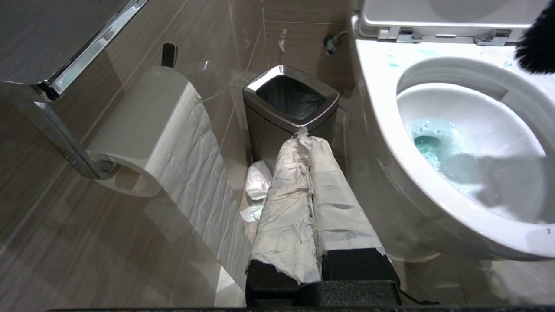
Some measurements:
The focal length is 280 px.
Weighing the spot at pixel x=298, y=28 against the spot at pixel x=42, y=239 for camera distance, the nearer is the spot at pixel x=42, y=239.
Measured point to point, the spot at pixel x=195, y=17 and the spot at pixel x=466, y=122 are 62cm apart.
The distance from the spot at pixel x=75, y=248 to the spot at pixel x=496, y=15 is 80cm.
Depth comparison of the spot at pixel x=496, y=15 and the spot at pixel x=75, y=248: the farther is the spot at pixel x=496, y=15.
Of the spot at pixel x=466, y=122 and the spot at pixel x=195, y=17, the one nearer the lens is the spot at pixel x=195, y=17.
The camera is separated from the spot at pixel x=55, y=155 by 23cm.
